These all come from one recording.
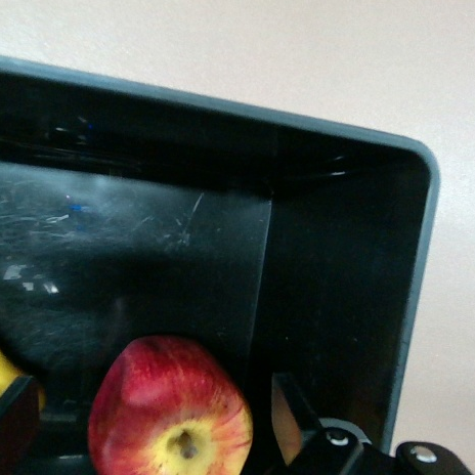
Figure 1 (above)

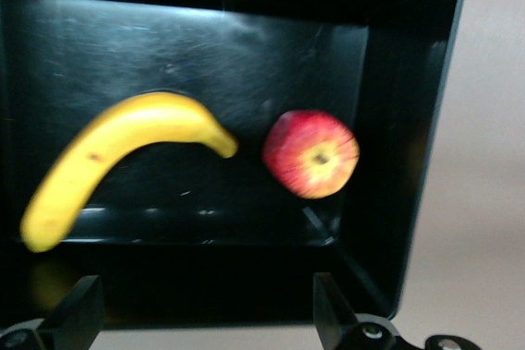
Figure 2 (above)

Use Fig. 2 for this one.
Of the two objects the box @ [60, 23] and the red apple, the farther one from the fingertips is the box.
